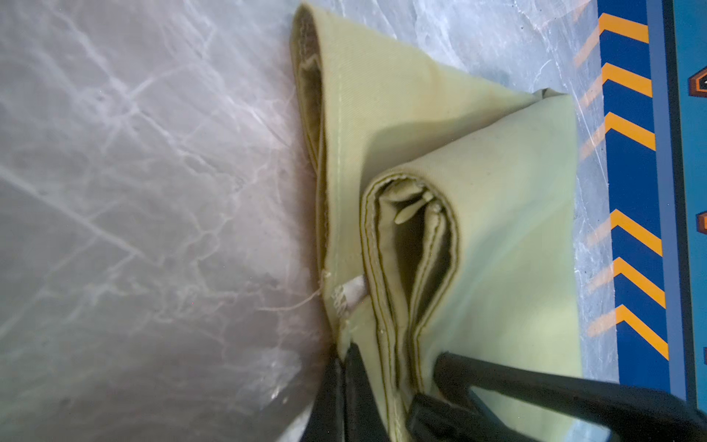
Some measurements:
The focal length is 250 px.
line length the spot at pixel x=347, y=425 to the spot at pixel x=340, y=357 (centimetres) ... 2.6
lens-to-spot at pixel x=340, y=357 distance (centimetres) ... 9.1
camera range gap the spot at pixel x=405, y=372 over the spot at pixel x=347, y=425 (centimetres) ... 4.1
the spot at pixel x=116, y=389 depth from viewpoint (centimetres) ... 6.2
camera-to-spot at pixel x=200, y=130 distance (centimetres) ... 7.4
